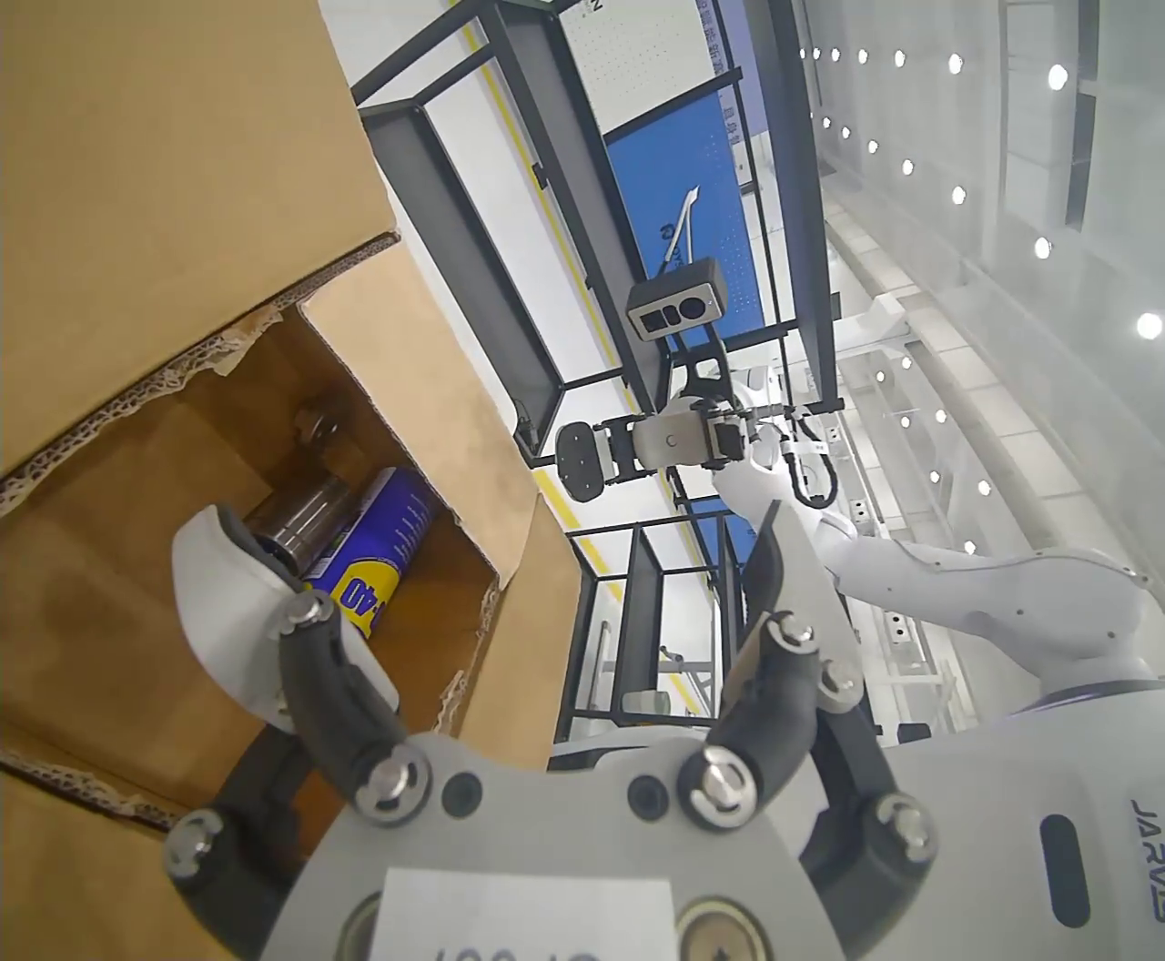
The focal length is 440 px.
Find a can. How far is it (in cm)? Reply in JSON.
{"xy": [361, 569], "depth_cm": 31.8}
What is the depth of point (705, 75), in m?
1.990
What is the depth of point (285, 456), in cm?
34.1
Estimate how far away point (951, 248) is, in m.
4.854
